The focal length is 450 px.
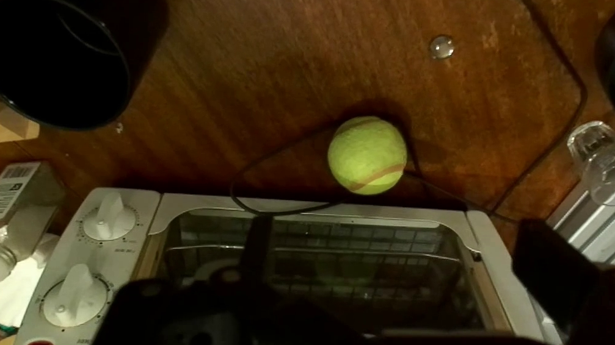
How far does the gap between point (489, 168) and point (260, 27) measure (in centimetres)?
24.7

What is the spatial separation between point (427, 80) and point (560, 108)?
0.397 feet

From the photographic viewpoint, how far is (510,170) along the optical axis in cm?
42.5

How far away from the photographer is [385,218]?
15.99 inches

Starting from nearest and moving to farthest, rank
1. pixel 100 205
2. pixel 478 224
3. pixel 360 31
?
pixel 360 31
pixel 100 205
pixel 478 224

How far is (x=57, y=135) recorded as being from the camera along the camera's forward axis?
387 millimetres

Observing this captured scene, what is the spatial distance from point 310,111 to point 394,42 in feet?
0.286

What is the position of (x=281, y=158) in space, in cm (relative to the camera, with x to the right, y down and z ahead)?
(-2.4, -1.2, 40.9)

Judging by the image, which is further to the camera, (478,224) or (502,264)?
(478,224)

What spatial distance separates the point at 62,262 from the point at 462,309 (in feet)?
1.036

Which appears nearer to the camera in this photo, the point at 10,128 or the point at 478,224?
the point at 10,128

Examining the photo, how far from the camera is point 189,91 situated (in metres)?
0.363

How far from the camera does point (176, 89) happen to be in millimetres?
362

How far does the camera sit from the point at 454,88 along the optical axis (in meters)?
0.366

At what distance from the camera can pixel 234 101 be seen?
0.369 m

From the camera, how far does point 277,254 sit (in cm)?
40.8

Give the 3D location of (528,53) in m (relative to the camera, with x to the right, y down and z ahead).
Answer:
(0.170, -0.092, 0.348)

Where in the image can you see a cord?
(274,213)
